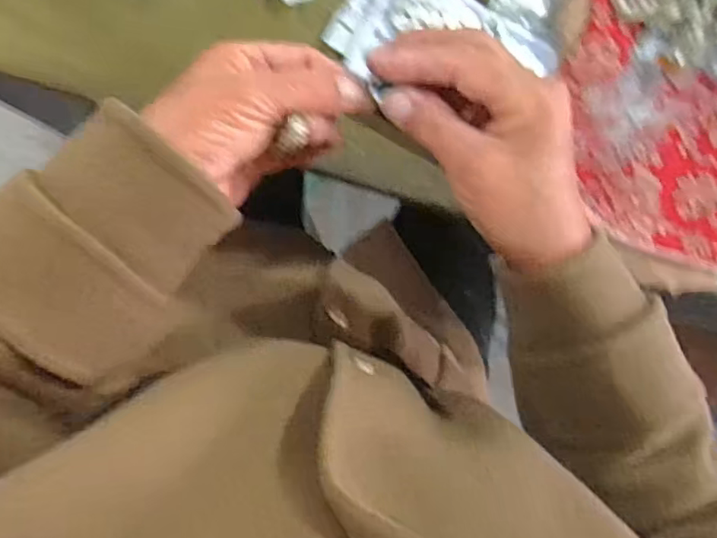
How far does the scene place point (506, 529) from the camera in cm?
22.9

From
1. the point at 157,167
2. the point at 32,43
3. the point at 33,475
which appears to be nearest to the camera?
the point at 33,475

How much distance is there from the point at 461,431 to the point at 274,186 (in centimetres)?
40.0

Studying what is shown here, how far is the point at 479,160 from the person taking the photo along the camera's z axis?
26.5cm

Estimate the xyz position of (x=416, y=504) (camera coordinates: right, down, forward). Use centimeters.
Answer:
(2.2, 9.0, 22.9)

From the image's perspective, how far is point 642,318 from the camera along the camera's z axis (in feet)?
0.937

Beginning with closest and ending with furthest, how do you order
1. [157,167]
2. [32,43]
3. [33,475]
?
[33,475]
[157,167]
[32,43]

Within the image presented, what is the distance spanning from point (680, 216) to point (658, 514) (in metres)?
0.218

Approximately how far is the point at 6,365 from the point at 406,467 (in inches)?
6.69

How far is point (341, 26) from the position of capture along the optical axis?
14.93 inches

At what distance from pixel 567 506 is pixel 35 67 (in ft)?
1.265

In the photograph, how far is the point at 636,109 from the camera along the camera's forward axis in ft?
1.344

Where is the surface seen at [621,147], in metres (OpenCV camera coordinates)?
(0.187, -0.087, 0.412)

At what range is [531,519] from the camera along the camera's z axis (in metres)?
0.233

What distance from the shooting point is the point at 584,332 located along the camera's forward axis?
0.926 ft

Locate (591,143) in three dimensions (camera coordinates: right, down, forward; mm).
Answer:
(164, -89, 409)

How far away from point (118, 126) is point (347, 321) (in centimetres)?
21.7

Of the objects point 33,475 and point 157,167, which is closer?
point 33,475

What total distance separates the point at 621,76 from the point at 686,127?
67mm

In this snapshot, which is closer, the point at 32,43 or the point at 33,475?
the point at 33,475

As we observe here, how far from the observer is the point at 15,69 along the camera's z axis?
1.185 feet

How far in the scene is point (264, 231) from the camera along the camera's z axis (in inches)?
23.14
